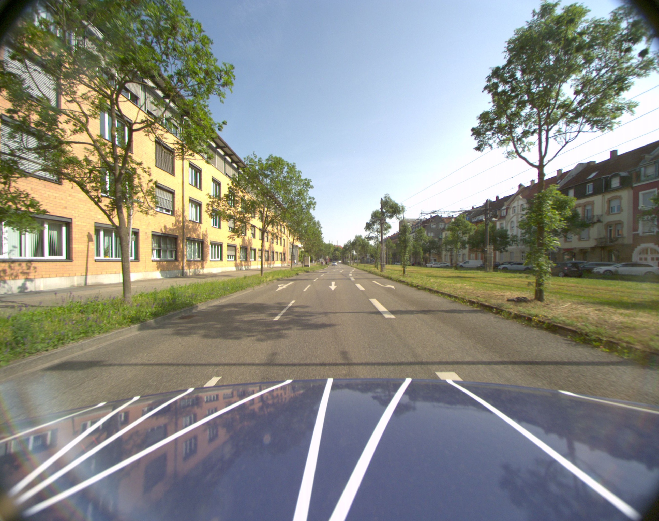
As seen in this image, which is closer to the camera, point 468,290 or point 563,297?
point 563,297

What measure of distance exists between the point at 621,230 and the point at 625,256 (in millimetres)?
3409

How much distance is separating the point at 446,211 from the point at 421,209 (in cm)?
274

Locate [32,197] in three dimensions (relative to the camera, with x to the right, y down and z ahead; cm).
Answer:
(-1239, -272, 962)

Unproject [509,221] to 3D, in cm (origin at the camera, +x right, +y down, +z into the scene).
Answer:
(3836, -890, 4961)

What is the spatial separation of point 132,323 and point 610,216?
167 ft

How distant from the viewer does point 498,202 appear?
59.0 meters

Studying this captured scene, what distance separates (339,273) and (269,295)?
16.7 m

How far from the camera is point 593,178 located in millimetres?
33163

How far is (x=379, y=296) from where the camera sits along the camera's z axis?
33.6ft

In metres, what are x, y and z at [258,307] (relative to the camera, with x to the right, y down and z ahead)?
(-2.67, 1.65, 8.53)

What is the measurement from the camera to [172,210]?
18.1m

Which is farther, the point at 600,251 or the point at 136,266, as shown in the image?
the point at 600,251

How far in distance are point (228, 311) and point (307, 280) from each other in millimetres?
11905

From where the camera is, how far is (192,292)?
10.0 m

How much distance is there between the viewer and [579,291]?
1031 centimetres

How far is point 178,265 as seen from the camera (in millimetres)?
18614

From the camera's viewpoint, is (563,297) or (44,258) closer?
(563,297)

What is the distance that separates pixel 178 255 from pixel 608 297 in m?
24.8

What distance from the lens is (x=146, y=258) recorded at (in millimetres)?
15380

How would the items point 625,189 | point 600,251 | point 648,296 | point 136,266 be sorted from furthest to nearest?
point 600,251
point 625,189
point 136,266
point 648,296

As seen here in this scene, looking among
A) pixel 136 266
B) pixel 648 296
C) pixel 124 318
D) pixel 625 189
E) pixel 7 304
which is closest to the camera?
pixel 124 318

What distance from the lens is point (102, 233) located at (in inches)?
505
